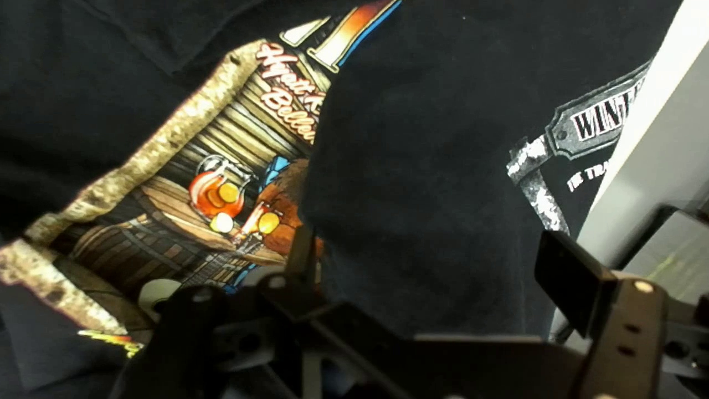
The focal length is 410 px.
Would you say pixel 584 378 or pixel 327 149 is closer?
pixel 584 378

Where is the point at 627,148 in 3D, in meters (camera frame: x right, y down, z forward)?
(0.193, -0.036, 0.288)

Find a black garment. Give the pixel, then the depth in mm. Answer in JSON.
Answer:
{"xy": [399, 149], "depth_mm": 188}

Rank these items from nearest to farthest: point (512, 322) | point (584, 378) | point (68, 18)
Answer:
point (584, 378) < point (68, 18) < point (512, 322)

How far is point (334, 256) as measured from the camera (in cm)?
18.9

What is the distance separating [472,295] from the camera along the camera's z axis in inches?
7.71

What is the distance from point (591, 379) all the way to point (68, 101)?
20.6cm

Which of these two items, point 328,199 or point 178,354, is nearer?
point 178,354

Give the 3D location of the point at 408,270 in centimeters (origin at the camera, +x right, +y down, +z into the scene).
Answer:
(2.5, 3.3, 19.0)

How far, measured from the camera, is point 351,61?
192mm

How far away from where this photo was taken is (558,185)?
0.220m

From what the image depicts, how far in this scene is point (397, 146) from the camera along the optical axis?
18.8 cm

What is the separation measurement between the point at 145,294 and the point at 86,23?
5.60 inches

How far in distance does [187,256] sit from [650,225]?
2.457 m

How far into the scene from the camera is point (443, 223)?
191 millimetres

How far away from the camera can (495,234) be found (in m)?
0.199

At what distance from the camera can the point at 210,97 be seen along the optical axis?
185mm

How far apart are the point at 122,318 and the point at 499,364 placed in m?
0.165
